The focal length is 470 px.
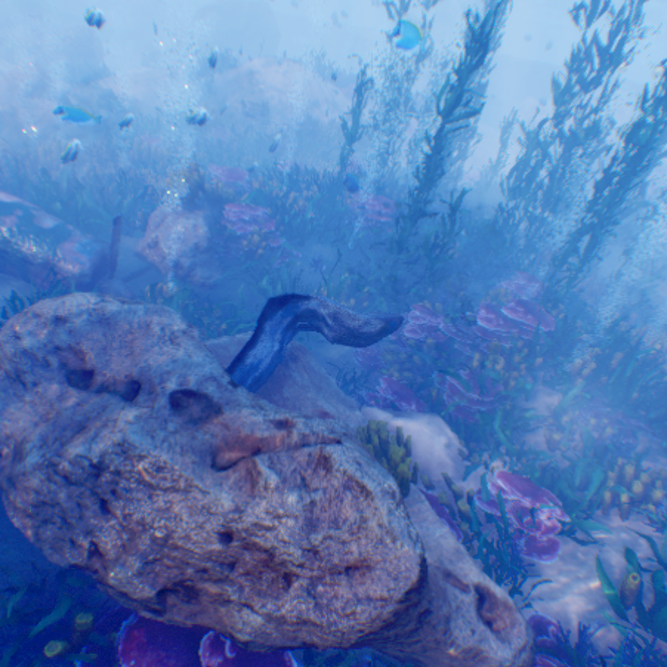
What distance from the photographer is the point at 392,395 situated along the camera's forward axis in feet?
29.1

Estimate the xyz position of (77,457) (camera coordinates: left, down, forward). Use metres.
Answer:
(2.50, 1.22, 4.57)

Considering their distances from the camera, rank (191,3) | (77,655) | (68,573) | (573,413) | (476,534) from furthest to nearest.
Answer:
1. (191,3)
2. (573,413)
3. (476,534)
4. (68,573)
5. (77,655)

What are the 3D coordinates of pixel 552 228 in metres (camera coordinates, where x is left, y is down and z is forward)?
(-7.46, -3.57, 16.29)

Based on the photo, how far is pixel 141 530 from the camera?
4244mm

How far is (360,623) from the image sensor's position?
3.81 meters

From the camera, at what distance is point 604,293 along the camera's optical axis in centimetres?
1339

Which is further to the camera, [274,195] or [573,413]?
[274,195]

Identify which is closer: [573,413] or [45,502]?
[45,502]

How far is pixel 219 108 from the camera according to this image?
21251mm

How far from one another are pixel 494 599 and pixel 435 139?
8.28 metres

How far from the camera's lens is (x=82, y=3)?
36302 mm

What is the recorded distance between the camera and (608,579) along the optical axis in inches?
221

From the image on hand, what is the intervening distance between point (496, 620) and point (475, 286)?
33.0 ft

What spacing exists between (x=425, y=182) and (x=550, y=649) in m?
8.35

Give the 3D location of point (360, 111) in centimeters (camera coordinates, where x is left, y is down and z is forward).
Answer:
(-70, -590, 1270)

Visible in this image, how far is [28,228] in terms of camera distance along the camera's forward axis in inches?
353

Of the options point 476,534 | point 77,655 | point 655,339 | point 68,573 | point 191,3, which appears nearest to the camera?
point 77,655

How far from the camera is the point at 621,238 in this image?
18693 mm

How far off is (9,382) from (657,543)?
28.1ft

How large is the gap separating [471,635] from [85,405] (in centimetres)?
458

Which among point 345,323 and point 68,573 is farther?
point 345,323

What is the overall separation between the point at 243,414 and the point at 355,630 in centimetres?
220
